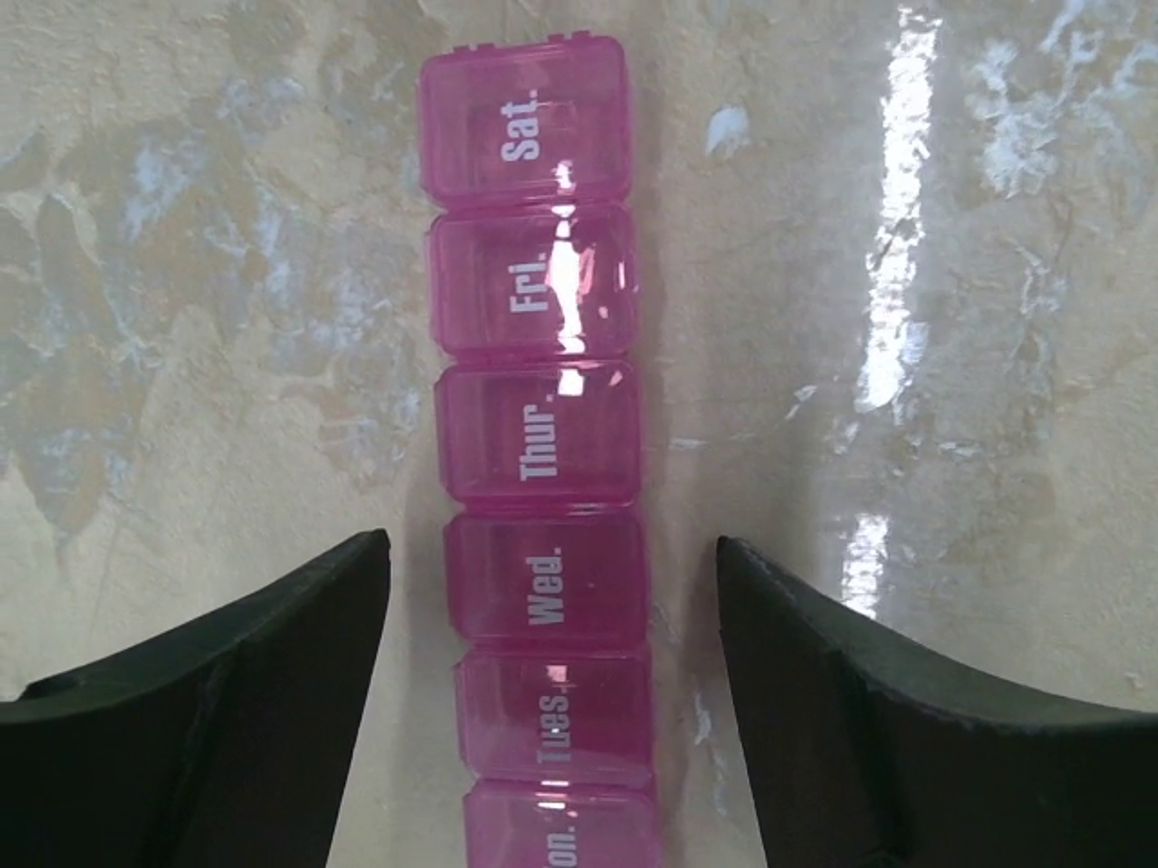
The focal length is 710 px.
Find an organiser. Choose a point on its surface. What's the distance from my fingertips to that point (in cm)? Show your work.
Where the fingertips would meet: at (551, 556), depth ≈ 14.8 cm
Organiser: at (525, 127), depth ≈ 12.8 cm
Forward = object depth − fingertip depth = 12.8 − 14.8 = -2.0 cm
Right of the fingertips ≈ -0.4 cm
Down from the fingertips ≈ -8.1 cm
Distance = √(forward² + right² + down²) = √((-2.0)² + (-0.4)² + (-8.1)²) = 8.4 cm
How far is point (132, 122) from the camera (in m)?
0.163
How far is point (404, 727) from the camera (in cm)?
16.9
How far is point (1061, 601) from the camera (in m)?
0.143
